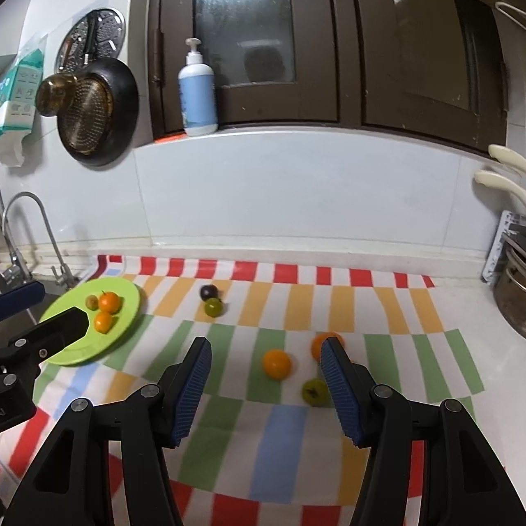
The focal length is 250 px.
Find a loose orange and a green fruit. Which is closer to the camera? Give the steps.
Loose orange: pixel (277, 364), depth ≈ 26.8 cm
Green fruit: pixel (214, 307), depth ≈ 36.3 cm
Compare the depths: 26.8 < 36.3
Closer to the camera: loose orange
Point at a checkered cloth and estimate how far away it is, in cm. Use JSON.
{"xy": [283, 436], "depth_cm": 21.6}
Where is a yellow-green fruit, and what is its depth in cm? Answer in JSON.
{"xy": [314, 393], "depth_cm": 23.8}
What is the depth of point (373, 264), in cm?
43.5
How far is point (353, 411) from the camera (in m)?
0.072
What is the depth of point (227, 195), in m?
0.421
